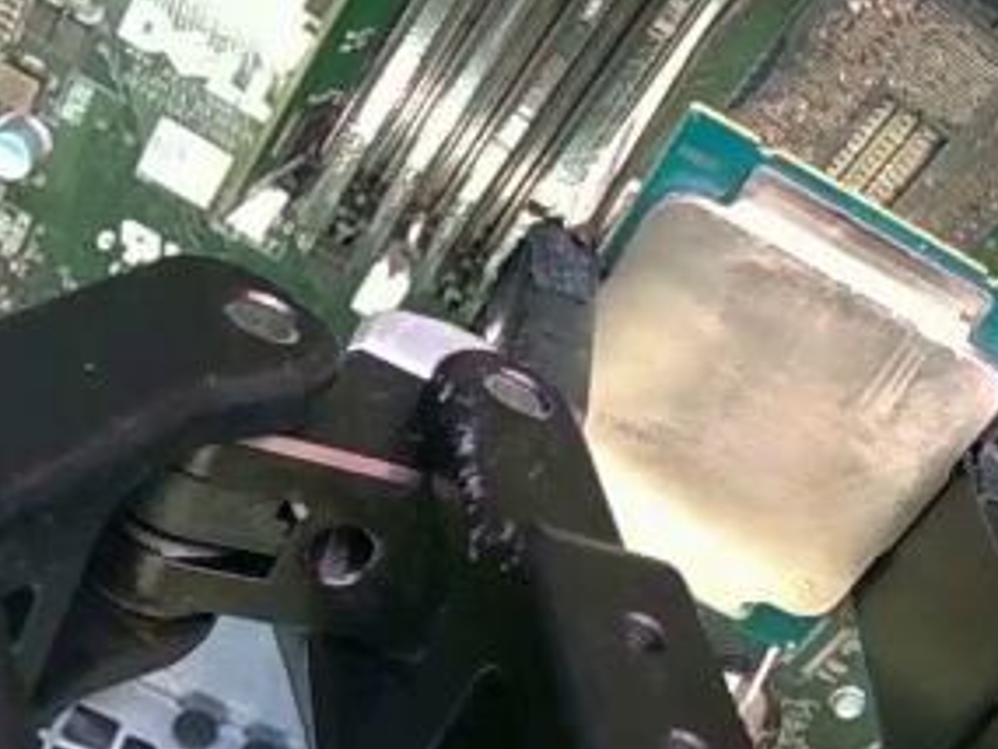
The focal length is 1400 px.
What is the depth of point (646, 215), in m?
0.13
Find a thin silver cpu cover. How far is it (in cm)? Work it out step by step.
Location: (789, 386)
Endpoints: (599, 309), (930, 492)
Apparent span = sqrt((930 - 599)^2 + (492 - 309)^2) = 378 px
Real span ≈ 4.0 cm
Depth = focal length * real span / apparent span = 1400 * 4.0 / 378 = 14.8 cm
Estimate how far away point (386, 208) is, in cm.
23.2
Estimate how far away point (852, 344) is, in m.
0.14
